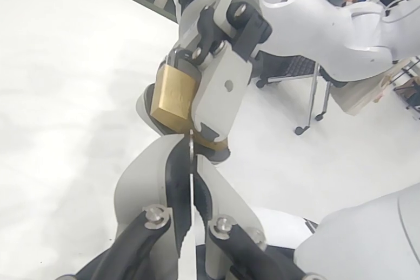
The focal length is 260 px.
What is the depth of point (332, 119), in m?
2.55
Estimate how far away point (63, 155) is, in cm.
29.3
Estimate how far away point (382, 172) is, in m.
2.48
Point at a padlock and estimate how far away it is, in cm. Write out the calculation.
Position in the image: (174, 95)
Edge pixels: (169, 129), (178, 69)
Apparent span = sqrt((178 - 169)**2 + (129 - 69)**2) = 61 px
Physical span ~ 3.1 cm
Distance from the camera = focal length * physical span / apparent span = 260 * 3.1 / 61 = 13.2 cm
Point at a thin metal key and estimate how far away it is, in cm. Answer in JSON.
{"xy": [192, 147], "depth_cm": 12.7}
